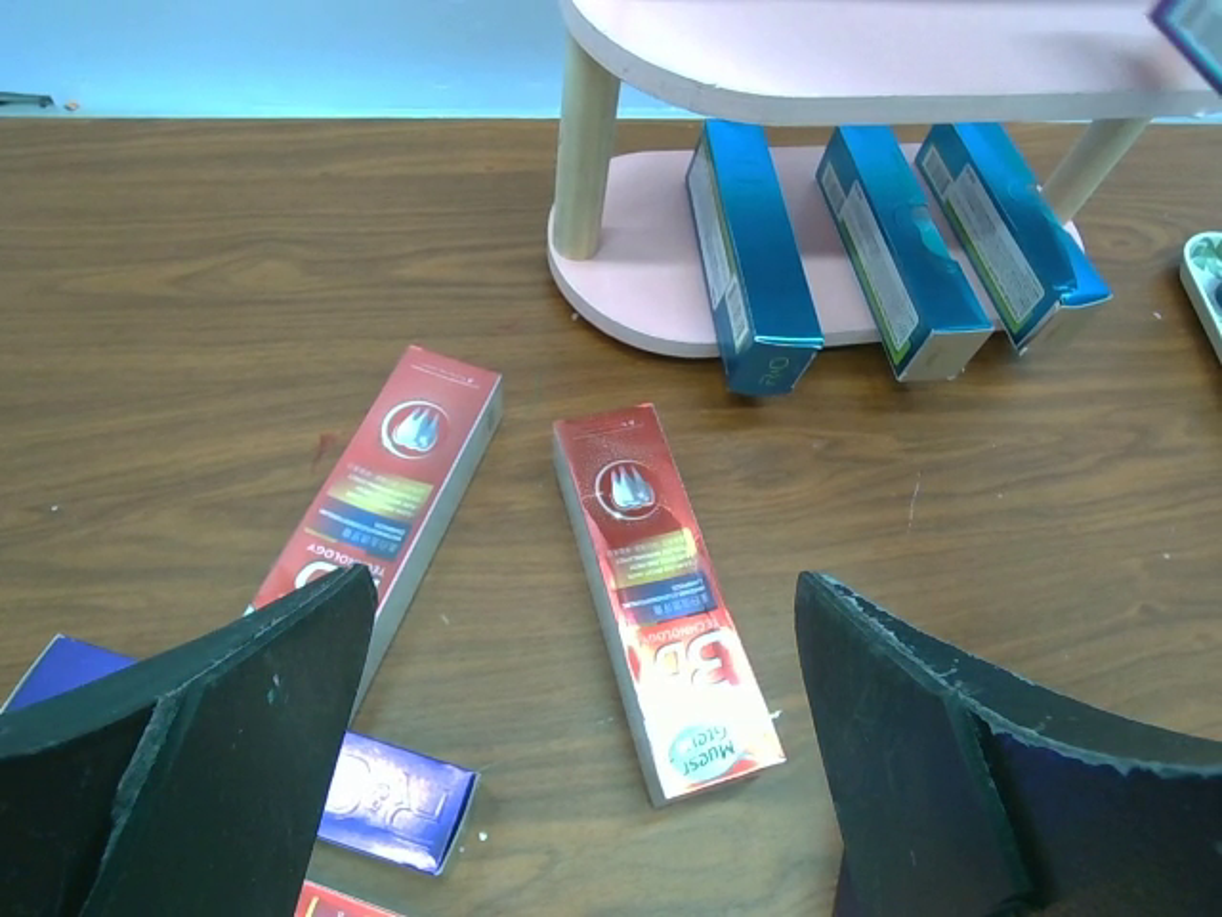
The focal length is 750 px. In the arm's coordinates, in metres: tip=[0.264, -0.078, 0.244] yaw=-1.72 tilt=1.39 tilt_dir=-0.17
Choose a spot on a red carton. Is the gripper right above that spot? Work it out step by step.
Red carton: at (694, 702)
Spot straight below the gripper: (551, 779)
Offset right in the picture ≈ 0.062 m
Offset up in the picture ≈ 0.027 m
Picture right, in the arm's axes = (cos(yaw), sin(yaw)) = (cos(-1.72), sin(-1.72)) = (-0.149, -0.989)
Picture up, in the arm's axes = (-sin(yaw), cos(yaw)) = (0.989, -0.149)
Move = offset right × picture right + offset up × picture up = 0.062 × (-0.149, -0.989) + 0.027 × (0.989, -0.149) = (0.017, -0.065) m
New position = tip + move = (0.264, -0.078) + (0.017, -0.065) = (0.281, -0.143) m
Distance to move = √(0.017² + (-0.065)²) = 0.067 m
Lined up (within 0.02 m)? 0.067 ≥ 0.02, so no
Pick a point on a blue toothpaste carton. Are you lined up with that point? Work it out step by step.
Blue toothpaste carton: at (770, 335)
Spot straight below the gripper: (551, 779)
Offset right in the picture ≈ 0.106 m
Offset up in the picture ≈ 0.211 m
Picture right, in the arm's axes = (cos(yaw), sin(yaw)) = (cos(-1.72), sin(-1.72)) = (-0.149, -0.989)
Picture up, in the arm's axes = (-sin(yaw), cos(yaw)) = (0.989, -0.149)
Move = offset right × picture right + offset up × picture up = 0.106 × (-0.149, -0.989) + 0.211 × (0.989, -0.149) = (0.193, -0.136) m
New position = tip + move = (0.264, -0.078) + (0.193, -0.136) = (0.457, -0.214) m
Distance to move = √(0.193² + (-0.136)²) = 0.236 m
Lined up (within 0.02 m)? 0.236 ≥ 0.02, so no
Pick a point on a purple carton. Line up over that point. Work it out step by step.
Purple carton: at (396, 801)
Spot straight below the gripper: (551, 779)
Offset right in the picture ≈ -0.061 m
Offset up in the picture ≈ -0.016 m
Picture right, in the arm's axes = (cos(yaw), sin(yaw)) = (cos(-1.72), sin(-1.72)) = (-0.149, -0.989)
Picture up, in the arm's axes = (-sin(yaw), cos(yaw)) = (0.989, -0.149)
Move = offset right × picture right + offset up × picture up = -0.061 × (-0.149, -0.989) + (-0.016) × (0.989, -0.149) = (-0.007, 0.063) m
New position = tip + move = (0.264, -0.078) + (-0.007, 0.063) = (0.257, -0.015) m
Distance to move = √((-0.007)² + 0.063²) = 0.063 m
Lined up already (within 0.02 m)? 0.063 ≥ 0.02, so no
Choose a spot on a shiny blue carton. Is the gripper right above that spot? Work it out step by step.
Shiny blue carton: at (1041, 281)
Spot straight below the gripper: (551, 779)
Offset right in the picture ≈ 0.287 m
Offset up in the picture ≈ 0.278 m
Picture right, in the arm's axes = (cos(yaw), sin(yaw)) = (cos(-1.72), sin(-1.72)) = (-0.149, -0.989)
Picture up, in the arm's axes = (-sin(yaw), cos(yaw)) = (0.989, -0.149)
Move = offset right × picture right + offset up × picture up = 0.287 × (-0.149, -0.989) + 0.278 × (0.989, -0.149) = (0.232, -0.325) m
New position = tip + move = (0.264, -0.078) + (0.232, -0.325) = (0.496, -0.403) m
Distance to move = √(0.232² + (-0.325)²) = 0.399 m
Lined up (within 0.02 m)? 0.399 ≥ 0.02, so no
